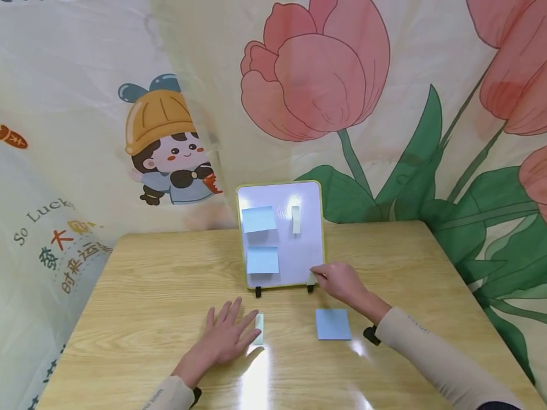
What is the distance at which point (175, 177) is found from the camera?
71.2 cm

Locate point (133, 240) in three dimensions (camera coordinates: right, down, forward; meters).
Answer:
(-0.430, 0.121, 0.839)

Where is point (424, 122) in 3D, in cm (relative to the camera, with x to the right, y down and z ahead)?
(32.6, -19.9, 57.3)

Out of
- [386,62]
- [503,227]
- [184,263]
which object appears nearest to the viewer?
[386,62]

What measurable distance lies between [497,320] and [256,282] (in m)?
0.589

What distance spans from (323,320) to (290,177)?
0.408 metres

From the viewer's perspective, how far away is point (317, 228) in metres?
0.674

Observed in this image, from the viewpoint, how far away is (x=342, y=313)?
25.91 inches

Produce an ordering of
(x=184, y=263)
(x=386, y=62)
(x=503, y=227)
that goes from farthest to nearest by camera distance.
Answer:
1. (x=184, y=263)
2. (x=503, y=227)
3. (x=386, y=62)

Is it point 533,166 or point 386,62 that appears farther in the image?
point 533,166

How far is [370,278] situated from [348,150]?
0.395 metres

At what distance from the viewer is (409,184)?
2.403 ft

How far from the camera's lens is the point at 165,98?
0.566 metres

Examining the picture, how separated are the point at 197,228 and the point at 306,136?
48.7cm

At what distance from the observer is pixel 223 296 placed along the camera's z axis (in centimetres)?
70.3

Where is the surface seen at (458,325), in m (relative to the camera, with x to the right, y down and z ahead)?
(0.444, 0.321, 0.633)

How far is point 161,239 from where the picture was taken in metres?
0.841

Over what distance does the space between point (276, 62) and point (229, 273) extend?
23.27 inches

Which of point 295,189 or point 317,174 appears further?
point 317,174

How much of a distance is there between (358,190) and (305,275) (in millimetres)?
302

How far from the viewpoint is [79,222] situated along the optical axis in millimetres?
797

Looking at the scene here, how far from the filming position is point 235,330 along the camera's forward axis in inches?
22.09

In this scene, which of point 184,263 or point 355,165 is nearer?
point 355,165
